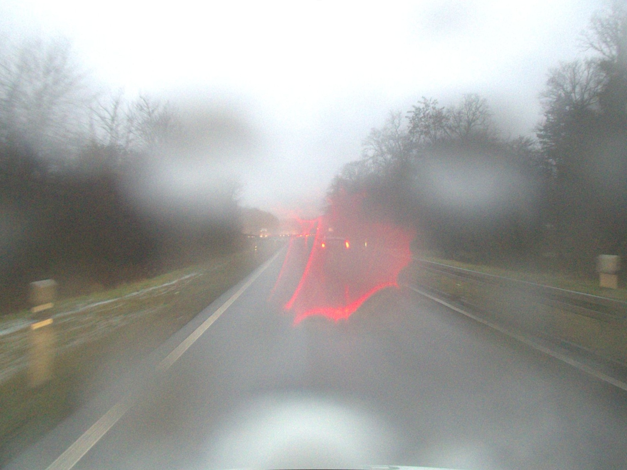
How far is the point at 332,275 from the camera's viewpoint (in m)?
29.2

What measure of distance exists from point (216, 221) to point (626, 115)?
33227 mm

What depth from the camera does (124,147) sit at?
28.9 metres

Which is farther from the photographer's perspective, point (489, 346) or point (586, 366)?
point (489, 346)

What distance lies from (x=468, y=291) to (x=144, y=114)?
84.3ft

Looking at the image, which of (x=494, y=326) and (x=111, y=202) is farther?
(x=111, y=202)

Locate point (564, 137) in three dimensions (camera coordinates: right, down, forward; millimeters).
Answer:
(12127, -4517, 30542)

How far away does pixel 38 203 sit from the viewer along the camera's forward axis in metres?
22.0

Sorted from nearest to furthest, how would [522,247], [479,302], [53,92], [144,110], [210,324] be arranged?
1. [210,324]
2. [479,302]
3. [53,92]
4. [144,110]
5. [522,247]

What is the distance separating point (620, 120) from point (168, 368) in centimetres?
2913

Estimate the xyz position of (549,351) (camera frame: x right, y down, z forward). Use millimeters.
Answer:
(3261, 1526, 8717)

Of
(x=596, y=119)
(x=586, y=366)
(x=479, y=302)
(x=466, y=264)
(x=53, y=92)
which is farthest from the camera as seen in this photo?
(x=596, y=119)

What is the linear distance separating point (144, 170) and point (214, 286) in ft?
67.2

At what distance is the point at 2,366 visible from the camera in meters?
7.18

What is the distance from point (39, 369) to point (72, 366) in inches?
38.0

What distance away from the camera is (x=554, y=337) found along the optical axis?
9.86 m

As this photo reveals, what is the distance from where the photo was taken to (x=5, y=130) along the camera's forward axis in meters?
17.9

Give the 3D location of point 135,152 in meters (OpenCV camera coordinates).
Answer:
(-8.68, -3.80, 30.85)

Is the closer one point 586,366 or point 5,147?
point 586,366

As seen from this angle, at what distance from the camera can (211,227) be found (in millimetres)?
53315

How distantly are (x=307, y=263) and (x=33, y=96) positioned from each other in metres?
13.3

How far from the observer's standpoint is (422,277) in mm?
22098

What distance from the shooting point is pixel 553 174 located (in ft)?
157
